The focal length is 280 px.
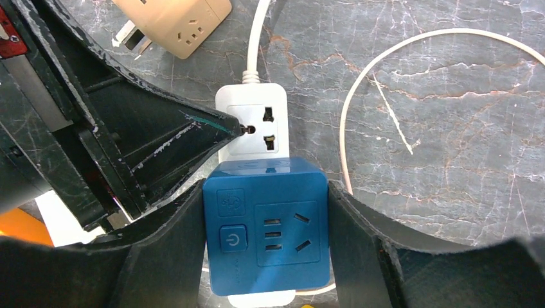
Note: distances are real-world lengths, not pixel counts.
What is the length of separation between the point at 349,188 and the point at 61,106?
0.187 m

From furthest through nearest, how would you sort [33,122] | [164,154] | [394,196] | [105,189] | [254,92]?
[394,196]
[254,92]
[164,154]
[105,189]
[33,122]

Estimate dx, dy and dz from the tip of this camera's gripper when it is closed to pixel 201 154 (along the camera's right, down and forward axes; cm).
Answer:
(-3.9, -1.7, 1.4)

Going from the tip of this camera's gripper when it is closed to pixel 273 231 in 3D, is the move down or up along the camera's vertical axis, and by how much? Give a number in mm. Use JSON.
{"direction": "down", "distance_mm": 19}

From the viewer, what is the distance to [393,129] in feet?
0.693

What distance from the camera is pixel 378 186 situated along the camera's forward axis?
21.6cm

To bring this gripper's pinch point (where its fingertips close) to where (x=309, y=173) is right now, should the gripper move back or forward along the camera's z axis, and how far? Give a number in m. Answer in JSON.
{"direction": "back", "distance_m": 0.018}

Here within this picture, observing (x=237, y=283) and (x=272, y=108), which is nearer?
(x=237, y=283)

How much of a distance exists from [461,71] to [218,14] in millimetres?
183

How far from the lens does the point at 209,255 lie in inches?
5.05

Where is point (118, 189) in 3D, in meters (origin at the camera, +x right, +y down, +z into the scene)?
(-0.067, 0.015, 0.122)

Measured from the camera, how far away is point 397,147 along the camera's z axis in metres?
0.212

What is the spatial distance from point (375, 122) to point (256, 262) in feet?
0.463

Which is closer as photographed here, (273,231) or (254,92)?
(273,231)

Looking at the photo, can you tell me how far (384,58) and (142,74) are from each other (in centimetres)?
19.3

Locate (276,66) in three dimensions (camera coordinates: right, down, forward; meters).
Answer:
(0.004, -0.069, 0.217)

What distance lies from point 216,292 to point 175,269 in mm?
48

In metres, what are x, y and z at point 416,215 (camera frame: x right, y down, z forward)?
(0.112, 0.047, 0.214)

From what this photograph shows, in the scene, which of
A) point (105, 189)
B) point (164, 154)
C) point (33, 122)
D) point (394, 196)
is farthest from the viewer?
point (394, 196)

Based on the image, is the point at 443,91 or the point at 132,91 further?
the point at 443,91

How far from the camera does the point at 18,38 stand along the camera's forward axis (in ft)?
0.311

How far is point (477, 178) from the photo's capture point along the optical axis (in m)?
0.207

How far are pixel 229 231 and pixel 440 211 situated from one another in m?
0.172

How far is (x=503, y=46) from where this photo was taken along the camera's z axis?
19.9 centimetres

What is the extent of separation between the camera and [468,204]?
0.209 meters

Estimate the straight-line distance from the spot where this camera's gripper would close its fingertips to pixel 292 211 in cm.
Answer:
2.4

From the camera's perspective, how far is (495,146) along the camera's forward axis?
20.4cm
